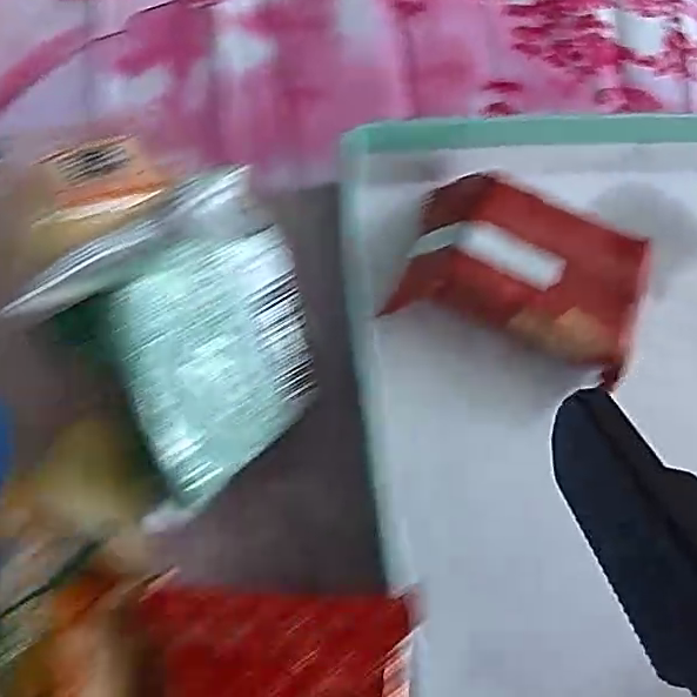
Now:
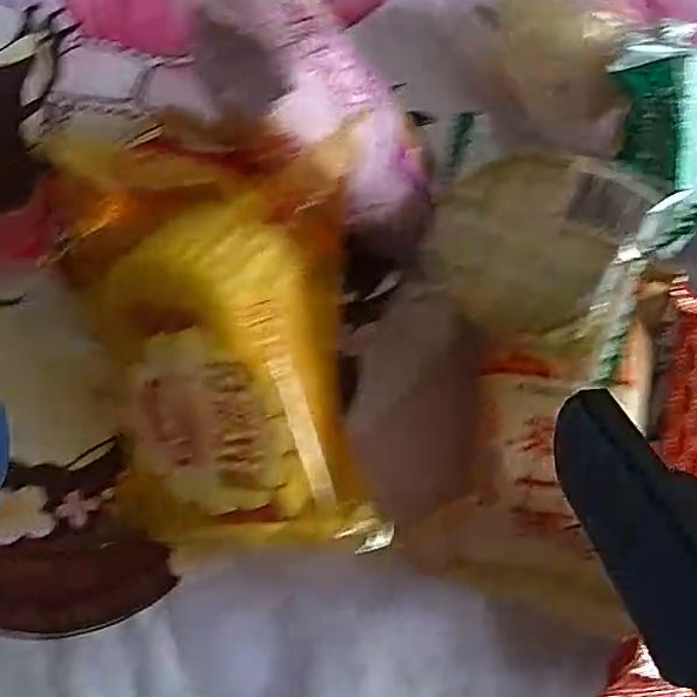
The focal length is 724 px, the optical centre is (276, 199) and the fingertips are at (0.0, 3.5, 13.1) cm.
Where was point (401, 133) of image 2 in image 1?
out of view
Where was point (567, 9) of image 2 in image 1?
[22, 218]
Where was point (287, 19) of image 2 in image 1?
out of view
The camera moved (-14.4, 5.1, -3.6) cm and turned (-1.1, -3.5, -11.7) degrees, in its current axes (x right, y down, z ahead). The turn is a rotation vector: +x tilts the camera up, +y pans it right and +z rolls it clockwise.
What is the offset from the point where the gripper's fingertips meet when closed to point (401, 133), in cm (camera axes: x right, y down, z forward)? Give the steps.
In image 1: out of view, so can't triangulate
Depth by eye ≈ 18.8 cm
Right of the camera = (x − centre x) × depth ÷ focal length = (401 − 276) × 18.8 ÷ 724 = 3.2 cm
Down from the camera = (y − centre y) × depth ÷ focal length = (133 − 199) × 18.8 ÷ 724 = -1.7 cm
From the fingertips = (right, down, depth) − fingertips = (3.2, -1.7, 18.8) − (0.0, 3.5, 13.1) = (3.2, -5.2, 5.7) cm
Between the fingers? no
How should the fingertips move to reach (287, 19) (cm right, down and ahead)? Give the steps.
In image 1: out of view, so can't triangulate
Depth by eye ≈ 15.8 cm
Right of the camera = (x − centre x) × depth ÷ focal length = (287 − 276) × 15.8 ÷ 724 = 0.2 cm
Down from the camera = (y − centre y) × depth ÷ focal length = (19 − 199) × 15.8 ÷ 724 = -3.9 cm
From the fingertips = (right, down, depth) − fingertips = (0.2, -3.9, 15.8) − (0.0, 3.5, 13.1) = (0.2, -7.4, 2.7) cm
Between the fingers? no
